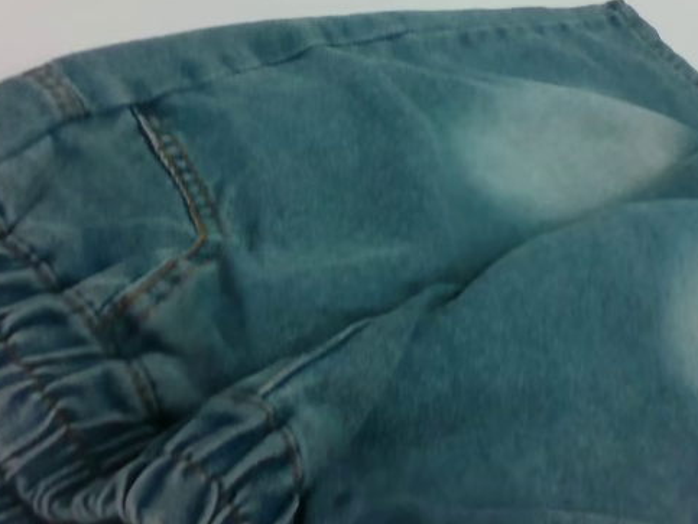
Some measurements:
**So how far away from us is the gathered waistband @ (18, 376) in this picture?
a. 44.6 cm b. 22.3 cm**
b

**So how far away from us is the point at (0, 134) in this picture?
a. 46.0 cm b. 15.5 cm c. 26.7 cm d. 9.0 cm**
c

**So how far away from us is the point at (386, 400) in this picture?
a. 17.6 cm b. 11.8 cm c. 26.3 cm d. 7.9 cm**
c

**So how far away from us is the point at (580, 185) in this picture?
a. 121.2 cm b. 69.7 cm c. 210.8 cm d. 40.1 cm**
d

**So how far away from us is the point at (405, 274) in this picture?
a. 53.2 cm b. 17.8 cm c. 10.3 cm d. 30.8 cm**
d

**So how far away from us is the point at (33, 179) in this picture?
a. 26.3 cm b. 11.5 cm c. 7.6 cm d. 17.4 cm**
a

